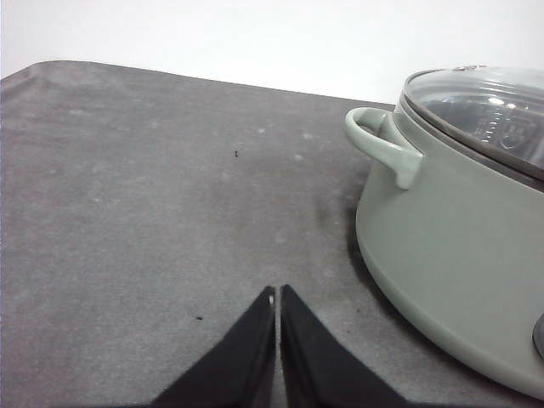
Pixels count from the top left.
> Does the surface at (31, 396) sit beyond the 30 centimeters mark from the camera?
no
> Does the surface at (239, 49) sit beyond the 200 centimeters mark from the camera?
no
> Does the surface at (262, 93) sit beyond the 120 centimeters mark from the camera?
no
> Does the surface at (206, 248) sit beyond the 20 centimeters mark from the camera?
yes
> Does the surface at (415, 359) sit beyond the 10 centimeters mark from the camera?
yes
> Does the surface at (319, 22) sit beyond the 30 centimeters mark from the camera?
yes
